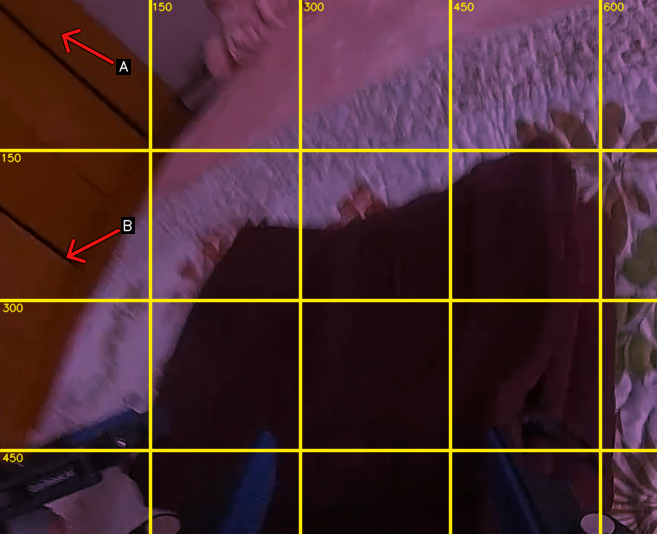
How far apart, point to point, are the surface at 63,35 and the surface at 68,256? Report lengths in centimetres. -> About 114.6 cm.
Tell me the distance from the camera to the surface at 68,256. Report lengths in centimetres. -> About 175.5 cm.
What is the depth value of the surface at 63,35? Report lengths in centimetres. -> About 186.3 cm.
